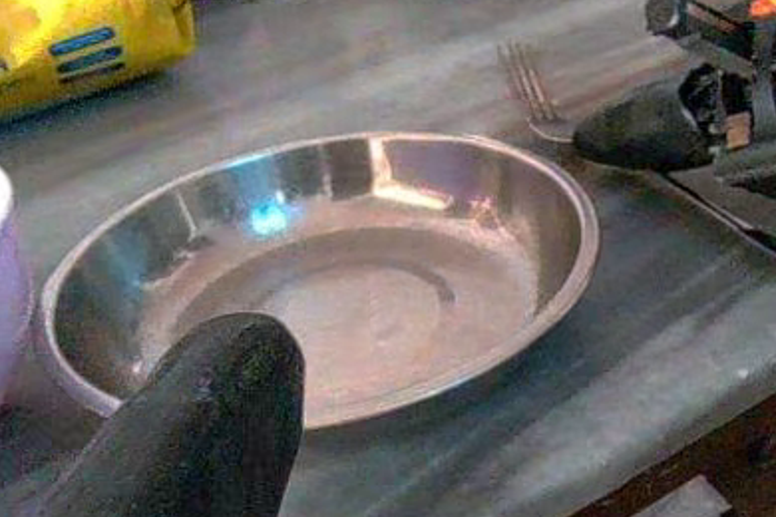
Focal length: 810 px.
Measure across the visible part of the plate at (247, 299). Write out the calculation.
Real span ~ 15.1 cm
Endpoints: (44, 344), (595, 222)
Span in pixels = sqrt((595 - 44)**2 + (344 - 222)**2) = 564 px
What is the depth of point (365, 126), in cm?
37.3
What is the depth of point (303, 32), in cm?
50.8
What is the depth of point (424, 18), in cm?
51.1
